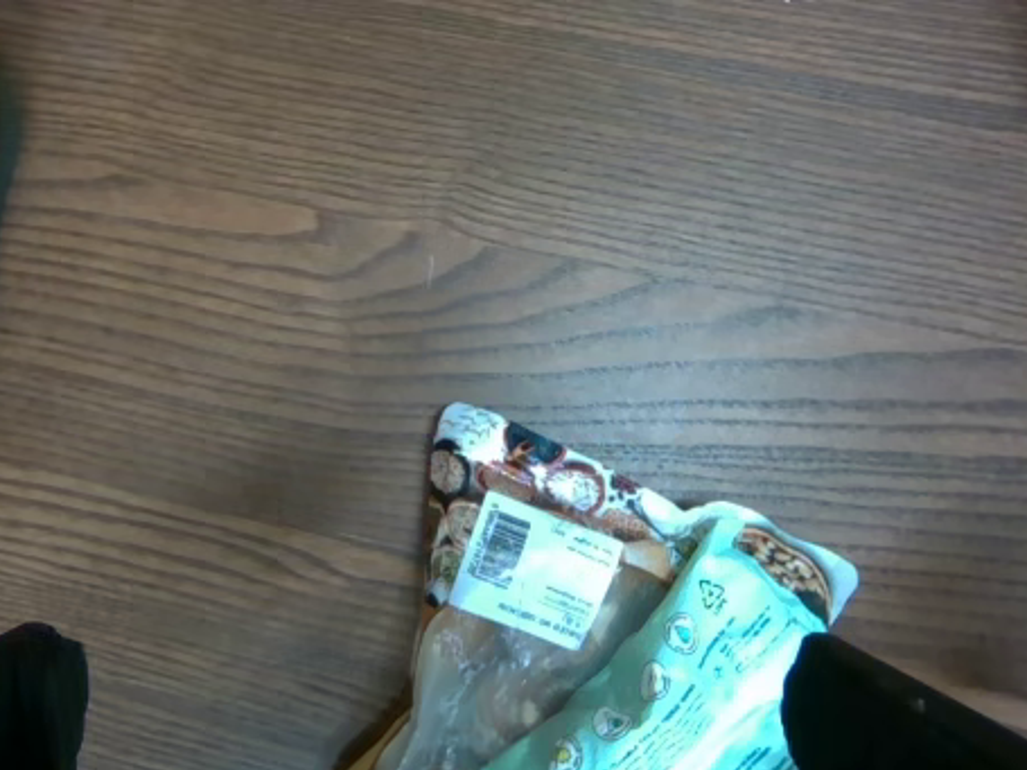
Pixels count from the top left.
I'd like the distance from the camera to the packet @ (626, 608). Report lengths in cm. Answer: 24.1 centimetres.
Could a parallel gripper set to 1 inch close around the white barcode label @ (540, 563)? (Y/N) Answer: N.
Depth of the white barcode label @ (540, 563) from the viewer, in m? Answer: 0.240 metres.
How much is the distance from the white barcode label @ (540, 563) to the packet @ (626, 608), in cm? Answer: 3.2 centimetres.
